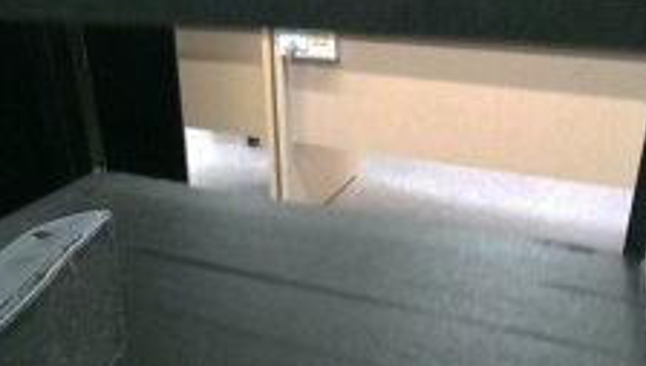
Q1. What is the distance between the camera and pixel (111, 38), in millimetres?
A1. Roughly 1481 millimetres from the viewpoint.

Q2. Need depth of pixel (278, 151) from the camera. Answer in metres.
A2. That's 1.870 metres.

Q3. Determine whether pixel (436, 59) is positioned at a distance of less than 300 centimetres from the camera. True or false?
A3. true

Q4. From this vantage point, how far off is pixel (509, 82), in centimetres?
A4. 149.3 centimetres or so.

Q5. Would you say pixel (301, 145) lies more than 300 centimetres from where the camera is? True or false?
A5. false

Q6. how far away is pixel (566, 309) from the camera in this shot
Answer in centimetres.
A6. Roughly 27.1 centimetres.

